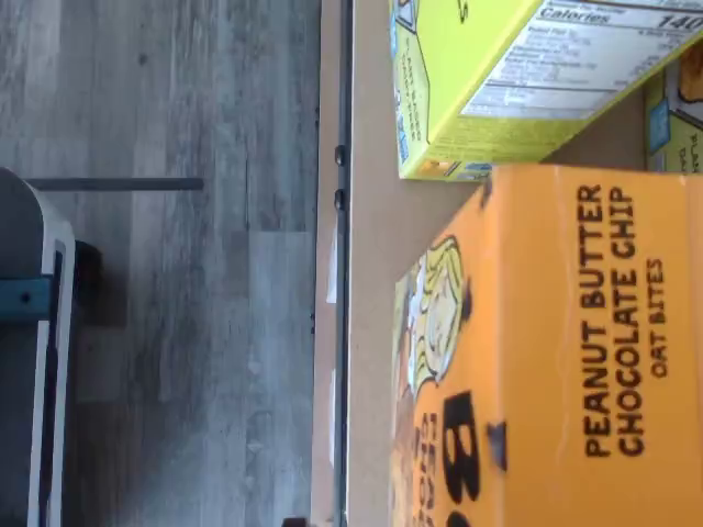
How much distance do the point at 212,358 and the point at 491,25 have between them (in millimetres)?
849

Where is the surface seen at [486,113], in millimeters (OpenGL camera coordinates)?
(38, 49, -201)

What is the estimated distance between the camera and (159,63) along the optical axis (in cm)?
102.4

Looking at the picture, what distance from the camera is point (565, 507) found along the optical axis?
4.41 inches

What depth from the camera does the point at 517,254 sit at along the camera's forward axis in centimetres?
11.8

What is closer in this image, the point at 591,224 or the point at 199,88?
the point at 591,224

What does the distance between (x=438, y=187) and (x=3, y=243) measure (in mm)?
529

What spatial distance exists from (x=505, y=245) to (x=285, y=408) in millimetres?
866

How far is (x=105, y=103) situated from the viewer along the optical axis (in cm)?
100.8

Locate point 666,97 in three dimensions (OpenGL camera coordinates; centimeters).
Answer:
(12.2, 7.1, -26.6)

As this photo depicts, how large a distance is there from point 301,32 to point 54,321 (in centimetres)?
61.5

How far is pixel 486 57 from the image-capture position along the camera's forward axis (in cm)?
17.0

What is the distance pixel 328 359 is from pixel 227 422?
7.13 inches

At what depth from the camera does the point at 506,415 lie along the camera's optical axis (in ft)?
0.374

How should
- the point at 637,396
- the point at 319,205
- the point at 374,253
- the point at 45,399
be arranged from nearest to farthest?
the point at 637,396 < the point at 374,253 < the point at 45,399 < the point at 319,205

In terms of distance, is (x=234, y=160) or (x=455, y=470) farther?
(x=234, y=160)

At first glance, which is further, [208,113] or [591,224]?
[208,113]

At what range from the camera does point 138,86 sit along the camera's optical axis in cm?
101.6

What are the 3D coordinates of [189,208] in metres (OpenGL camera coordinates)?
(-0.256, 0.101, -0.990)

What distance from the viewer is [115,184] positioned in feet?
3.242

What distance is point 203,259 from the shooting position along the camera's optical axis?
0.978 m

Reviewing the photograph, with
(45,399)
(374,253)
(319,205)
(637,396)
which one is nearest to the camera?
(637,396)

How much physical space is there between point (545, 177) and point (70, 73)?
1052 mm
